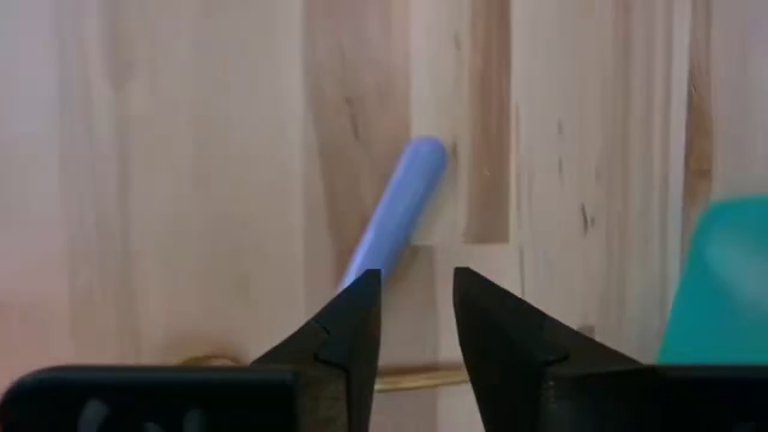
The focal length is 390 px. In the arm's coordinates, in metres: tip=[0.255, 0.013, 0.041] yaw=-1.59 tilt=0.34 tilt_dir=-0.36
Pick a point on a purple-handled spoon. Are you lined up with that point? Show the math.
Purple-handled spoon: at (394, 221)
Going straight down, the gripper lands at: (397, 262)
Gap right in the image ≈ -0.001 m
Gap up in the image ≈ 0.017 m
Image right, in the arm's axes = (cos(yaw), sin(yaw)) = (cos(-1.59), sin(-1.59)) = (-0.019, -1.000)
Image up, in the arm's axes = (-sin(yaw), cos(yaw)) = (1.000, -0.019)
Move = gap right · image right + gap up · image up = -0.001 · (-0.019, -1.000) + 0.017 · (1.000, -0.019) = (0.017, 0.001) m
Goal = tip + move = (0.255, 0.013) + (0.017, 0.001) = (0.272, 0.014) m
Length of the move = √(0.017² + 0.001²) = 0.017 m
Lined up (within 0.02 m)? 0.017 < 0.02, so yes
